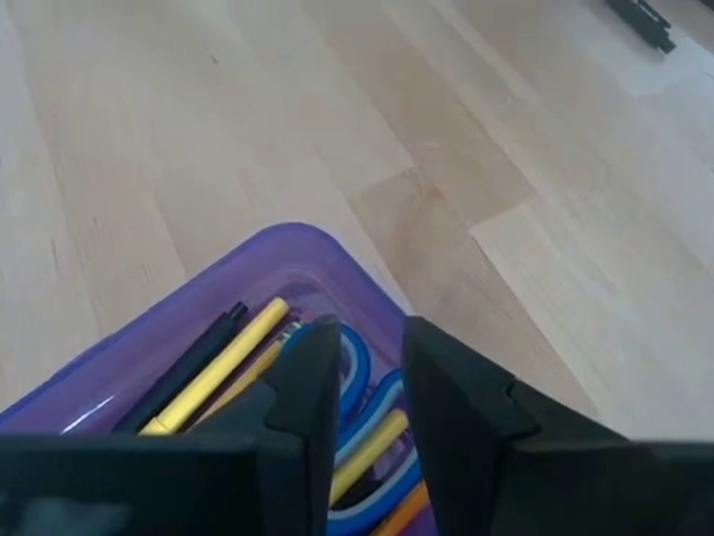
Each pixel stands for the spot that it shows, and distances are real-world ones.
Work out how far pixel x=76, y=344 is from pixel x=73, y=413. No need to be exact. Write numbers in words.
Three centimetres.
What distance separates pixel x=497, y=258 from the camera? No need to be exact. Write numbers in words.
Twenty-five centimetres.
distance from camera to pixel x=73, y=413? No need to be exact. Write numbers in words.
Twenty centimetres.
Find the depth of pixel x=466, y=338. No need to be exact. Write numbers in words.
Twenty-three centimetres.
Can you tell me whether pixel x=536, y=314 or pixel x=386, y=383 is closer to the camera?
Pixel x=386, y=383.
